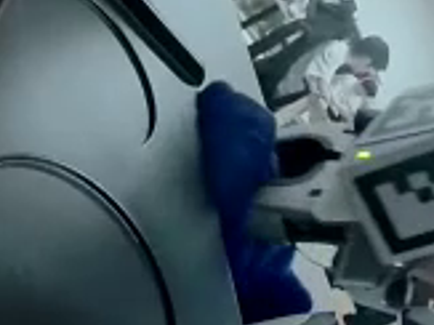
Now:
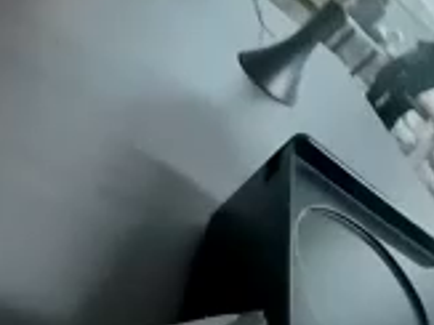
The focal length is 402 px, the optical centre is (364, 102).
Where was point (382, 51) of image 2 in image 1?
[284, 8]
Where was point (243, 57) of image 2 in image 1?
out of view
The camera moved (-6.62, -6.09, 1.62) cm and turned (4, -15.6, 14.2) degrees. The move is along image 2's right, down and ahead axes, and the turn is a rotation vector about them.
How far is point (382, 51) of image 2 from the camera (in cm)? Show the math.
Match in image 1: (284, 8)
Lens distortion: small
Corrected for the turn = (284, 8) rotated by (-4, 15.6, -14.2) degrees = (377, 47)
Disparity in x = 377 - 382 = -5 px, too small to triangulate
Estimated depth: about 363.4 cm
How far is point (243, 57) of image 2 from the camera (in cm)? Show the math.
Match in image 1: out of view, so can't triangulate
Estimated depth: about 48.8 cm
